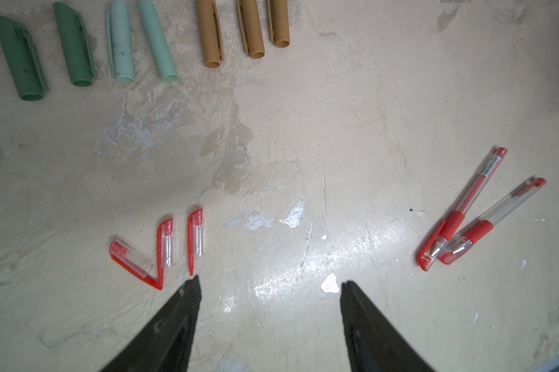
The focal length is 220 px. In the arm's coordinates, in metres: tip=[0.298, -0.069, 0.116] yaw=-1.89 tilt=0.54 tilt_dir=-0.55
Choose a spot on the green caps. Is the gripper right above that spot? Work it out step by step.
Green caps: pixel (74, 44)
Spot straight below the gripper: (251, 235)
Gap right in the image: about -0.136 m
Gap up in the image: about 0.143 m
Image right, in the arm's axes = (cos(yaw), sin(yaw)) = (cos(-1.89), sin(-1.89)) = (-0.314, -0.949)
Image up, in the arm's axes = (-sin(yaw), cos(yaw)) = (0.949, -0.314)
Move = gap right * image right + gap up * image up = -0.136 * (-0.314, -0.949) + 0.143 * (0.949, -0.314) = (0.178, 0.084) m
Goal = tip + move = (0.298, -0.069) + (0.178, 0.084) = (0.476, 0.015) m
Length of the move = sqrt(0.178^2 + 0.084^2) = 0.197 m
Lined up (within 0.02 m)? 0.197 >= 0.02, so no
